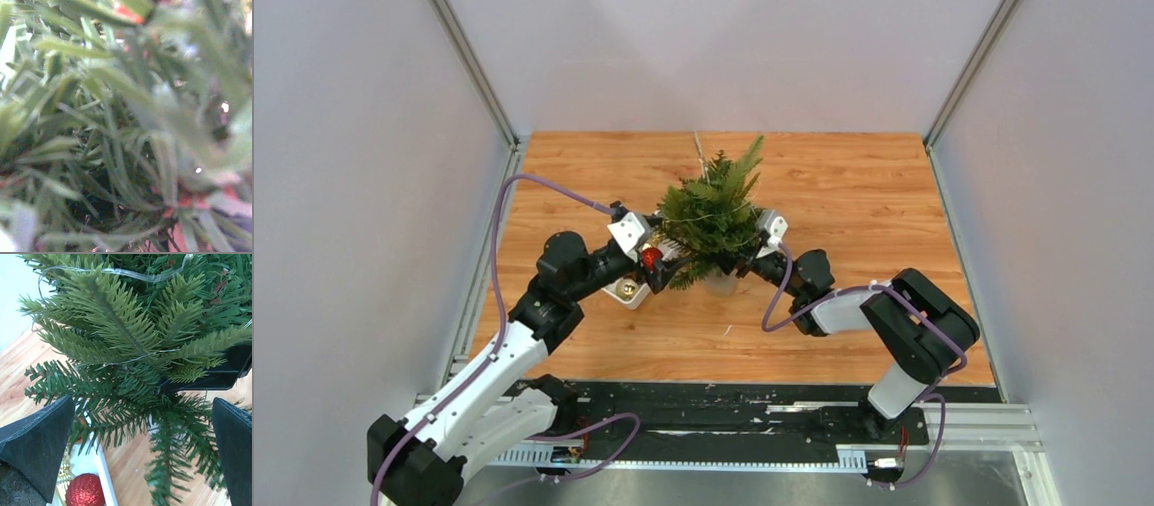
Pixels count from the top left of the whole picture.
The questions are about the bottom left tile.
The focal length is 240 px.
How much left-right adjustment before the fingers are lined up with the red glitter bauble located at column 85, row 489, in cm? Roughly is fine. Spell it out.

Left eight centimetres

